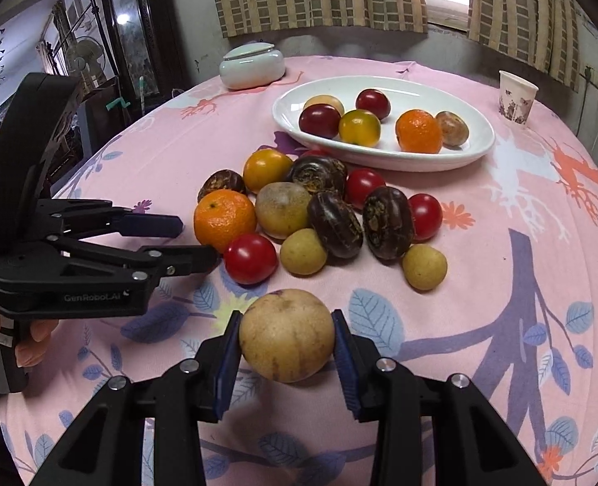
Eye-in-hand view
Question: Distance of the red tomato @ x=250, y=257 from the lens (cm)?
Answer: 14.5 centimetres

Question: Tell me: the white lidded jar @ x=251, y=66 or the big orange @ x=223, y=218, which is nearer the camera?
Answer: The big orange

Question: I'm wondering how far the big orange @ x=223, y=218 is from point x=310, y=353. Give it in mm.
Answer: 103 millimetres

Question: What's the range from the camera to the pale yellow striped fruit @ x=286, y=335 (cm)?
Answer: 9.0 centimetres

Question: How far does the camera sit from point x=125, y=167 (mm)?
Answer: 297 millimetres

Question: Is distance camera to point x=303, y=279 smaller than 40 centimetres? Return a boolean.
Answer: True

